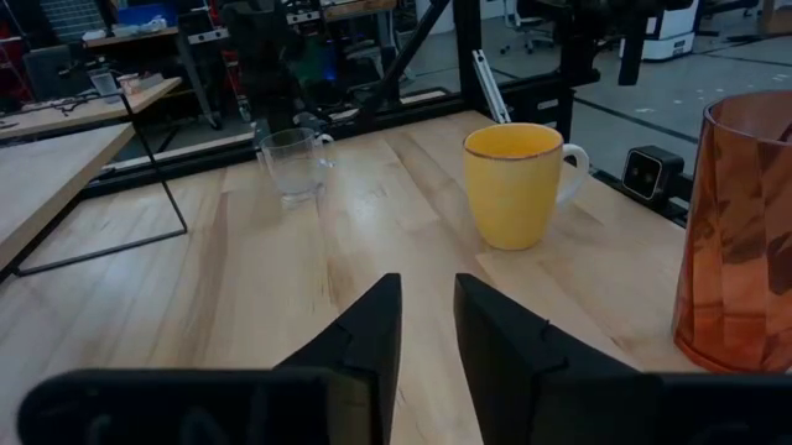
Pushing it away from the image centre, which direction does the white handle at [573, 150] go: left or right?
Answer:
right
Would the white handle be cut away before the middle if you cropped the photo bit by bit from its left side?
Answer:
no
